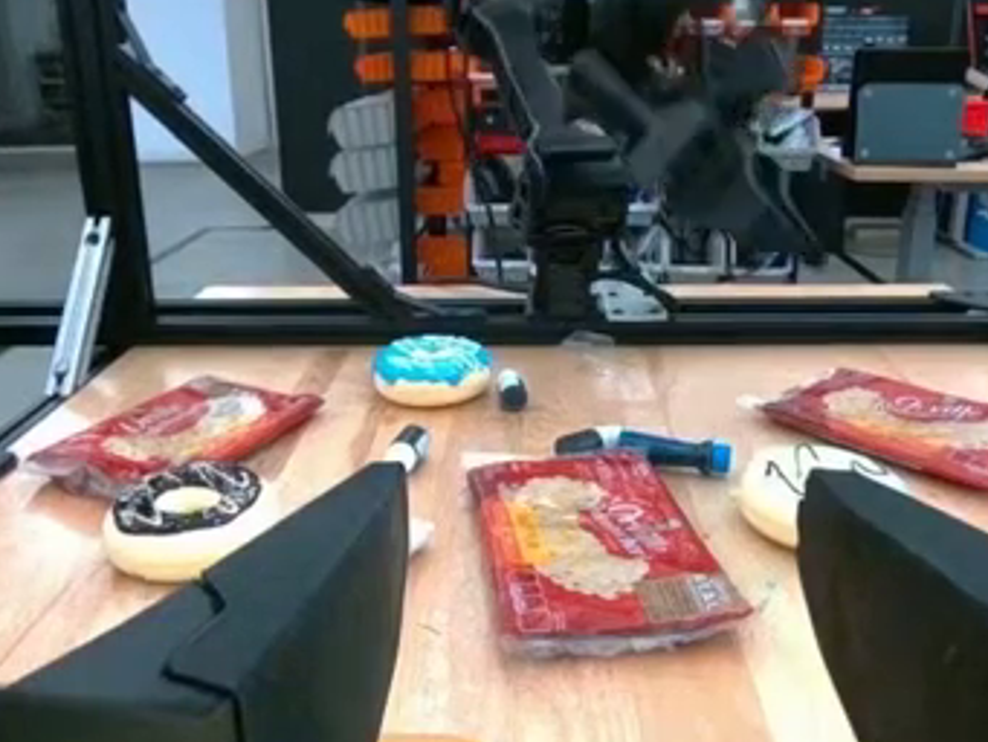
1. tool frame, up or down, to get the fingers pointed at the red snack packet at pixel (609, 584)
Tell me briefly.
You'd move down.
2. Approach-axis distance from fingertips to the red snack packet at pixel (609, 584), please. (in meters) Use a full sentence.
Measured along the approach axis, the fingertips are short of the red snack packet at pixel (609, 584) by 0.248 m.
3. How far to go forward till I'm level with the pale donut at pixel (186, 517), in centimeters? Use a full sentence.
The remaining forward travel before the fingers are even with the pale donut at pixel (186, 517) is 28.8 cm.
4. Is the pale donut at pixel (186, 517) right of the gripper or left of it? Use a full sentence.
To center on the pale donut at pixel (186, 517), the arm must translate left.
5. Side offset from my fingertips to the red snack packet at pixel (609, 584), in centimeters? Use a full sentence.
For the fingers to line up with the red snack packet at pixel (609, 584), the hand should shift 3.2 cm right.
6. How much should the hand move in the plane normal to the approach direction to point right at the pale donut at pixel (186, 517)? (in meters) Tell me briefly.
Shift 0.164 m left and 0.180 m down.
